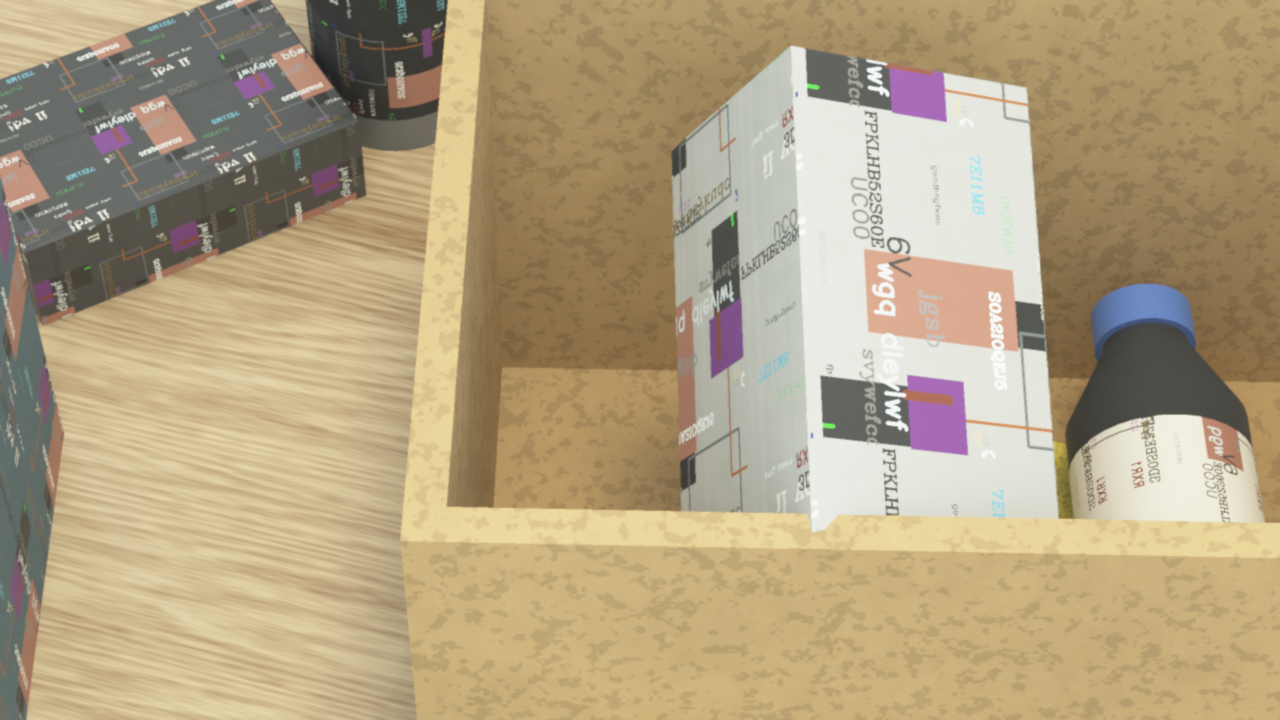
For my depth test, please say which of the box at column 861, row 298 and the surface at column 1259, row 150 is the farther object.

surface at column 1259, row 150

For my depth test, please say which of the surface at column 193, row 19 and the surface at column 713, row 415 is the farther object.

surface at column 193, row 19

For my depth test, please say which of the surface at column 1276, row 146 and the surface at column 915, row 331 is the farther object.

surface at column 1276, row 146

